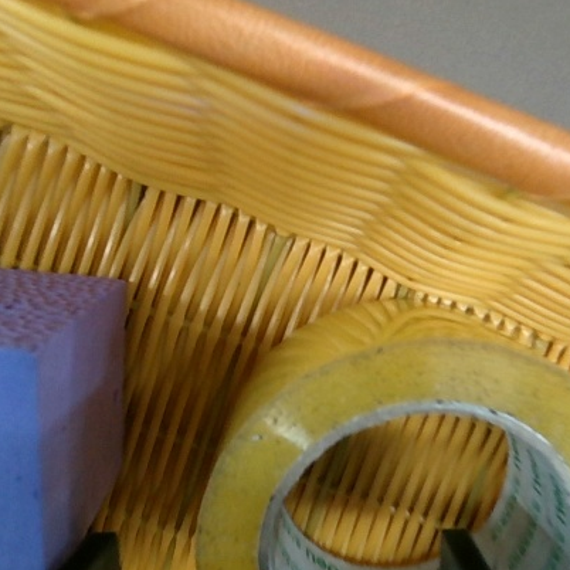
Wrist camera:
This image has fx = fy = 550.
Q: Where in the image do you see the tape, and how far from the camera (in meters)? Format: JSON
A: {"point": [428, 373], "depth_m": 0.121}
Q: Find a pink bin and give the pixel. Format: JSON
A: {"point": null}
